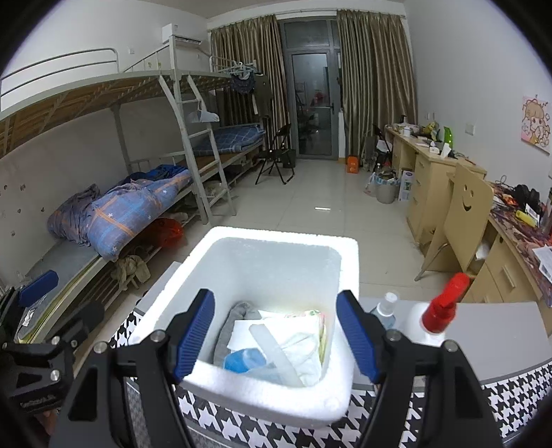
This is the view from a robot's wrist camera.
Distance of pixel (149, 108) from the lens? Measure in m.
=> 2.08 metres
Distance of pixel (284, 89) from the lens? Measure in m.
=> 3.00 metres
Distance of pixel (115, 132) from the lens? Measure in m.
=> 1.72 metres
